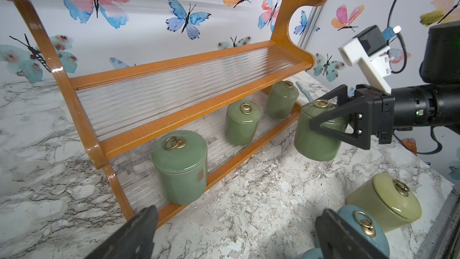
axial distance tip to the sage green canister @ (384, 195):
141 mm
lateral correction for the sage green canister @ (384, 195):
Right
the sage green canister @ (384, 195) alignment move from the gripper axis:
255 mm to the right, 155 mm down
